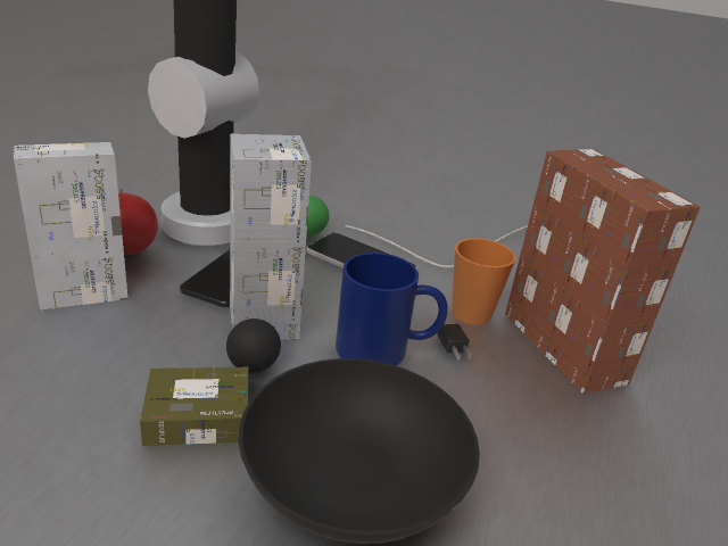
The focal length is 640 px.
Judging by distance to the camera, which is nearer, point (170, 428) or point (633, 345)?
point (170, 428)

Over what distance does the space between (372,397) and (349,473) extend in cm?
8.0

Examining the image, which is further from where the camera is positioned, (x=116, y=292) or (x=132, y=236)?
(x=132, y=236)

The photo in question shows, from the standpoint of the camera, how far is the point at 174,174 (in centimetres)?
105.9

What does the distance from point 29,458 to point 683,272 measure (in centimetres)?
86.4

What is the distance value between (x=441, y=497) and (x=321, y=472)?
103mm

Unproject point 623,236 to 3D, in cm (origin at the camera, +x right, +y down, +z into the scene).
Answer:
(24.1, -3.4, 59.8)

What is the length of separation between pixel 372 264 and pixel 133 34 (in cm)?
159.7

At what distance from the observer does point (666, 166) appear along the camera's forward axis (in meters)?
1.371

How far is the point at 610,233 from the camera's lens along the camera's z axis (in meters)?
0.614

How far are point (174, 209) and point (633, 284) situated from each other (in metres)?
0.579

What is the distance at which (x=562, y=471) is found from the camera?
576 millimetres

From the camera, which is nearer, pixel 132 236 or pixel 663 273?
pixel 663 273

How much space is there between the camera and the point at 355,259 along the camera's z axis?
2.223 feet

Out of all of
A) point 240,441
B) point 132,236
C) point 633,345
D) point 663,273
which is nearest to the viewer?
point 240,441

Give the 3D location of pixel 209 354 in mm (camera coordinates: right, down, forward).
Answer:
(-159, 84, 666)

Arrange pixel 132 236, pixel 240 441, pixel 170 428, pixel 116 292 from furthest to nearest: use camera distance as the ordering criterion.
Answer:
1. pixel 132 236
2. pixel 116 292
3. pixel 170 428
4. pixel 240 441

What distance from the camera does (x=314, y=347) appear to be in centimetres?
69.5

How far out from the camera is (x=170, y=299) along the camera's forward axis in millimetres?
745

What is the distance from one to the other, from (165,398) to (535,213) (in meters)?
0.433

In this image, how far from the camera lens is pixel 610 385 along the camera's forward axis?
683 millimetres

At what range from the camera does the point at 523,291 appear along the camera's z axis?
2.467 feet

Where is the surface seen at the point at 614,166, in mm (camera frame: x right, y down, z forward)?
(259, -110, 665)
